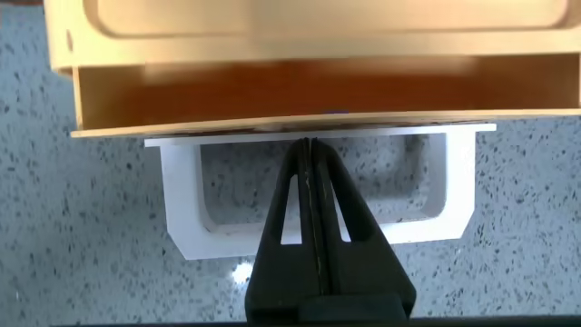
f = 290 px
<question>The tray near x=318, y=95 farther than the box near x=309, y=32 by? Use inches.</question>
<answer>1.5</answer>
<question>Compare the spot at pixel x=173, y=146 with the spot at pixel x=418, y=248: which one is closer to the camera?</question>
<answer>spot at pixel x=173, y=146</answer>
<question>How far back from the lens is the spot at pixel x=17, y=34? Use inches.</question>
<answer>6.2</answer>
<question>Say whether the spot at pixel x=107, y=118 is located less than 2 inches from the camera that shot this.</question>
<answer>no</answer>
